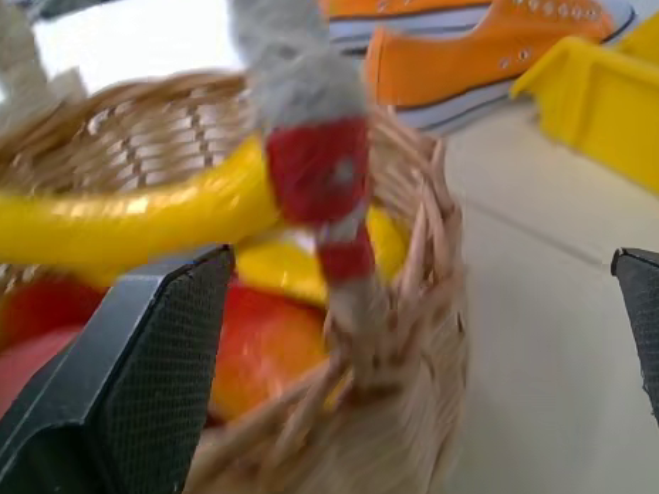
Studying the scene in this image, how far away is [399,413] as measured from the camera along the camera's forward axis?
0.124 metres

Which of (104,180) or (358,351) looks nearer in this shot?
(358,351)

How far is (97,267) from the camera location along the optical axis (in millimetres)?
207

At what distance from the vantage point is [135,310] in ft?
0.236

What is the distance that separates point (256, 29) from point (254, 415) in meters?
0.070

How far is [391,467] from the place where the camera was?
5.36 inches

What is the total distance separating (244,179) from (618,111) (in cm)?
23.9

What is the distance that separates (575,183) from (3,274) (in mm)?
306

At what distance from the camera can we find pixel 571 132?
35.9 centimetres

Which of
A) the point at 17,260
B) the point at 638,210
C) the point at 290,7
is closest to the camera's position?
the point at 290,7

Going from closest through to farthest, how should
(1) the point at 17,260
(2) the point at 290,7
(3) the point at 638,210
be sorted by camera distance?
(2) the point at 290,7
(1) the point at 17,260
(3) the point at 638,210

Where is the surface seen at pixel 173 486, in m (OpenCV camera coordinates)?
(-0.020, 0.032, 0.075)

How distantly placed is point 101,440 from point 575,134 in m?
0.363

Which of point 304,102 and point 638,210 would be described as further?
point 638,210

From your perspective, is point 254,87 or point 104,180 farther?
point 104,180

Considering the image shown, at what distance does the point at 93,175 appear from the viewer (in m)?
0.253

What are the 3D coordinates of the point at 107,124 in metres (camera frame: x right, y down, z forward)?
(-0.095, -0.053, 0.246)

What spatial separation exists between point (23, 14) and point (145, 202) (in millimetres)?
87

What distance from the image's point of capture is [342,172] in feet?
0.299

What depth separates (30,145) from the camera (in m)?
0.232

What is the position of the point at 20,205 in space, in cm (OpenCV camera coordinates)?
(-10.6, -1.5, 19.9)

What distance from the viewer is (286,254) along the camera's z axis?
0.215 metres
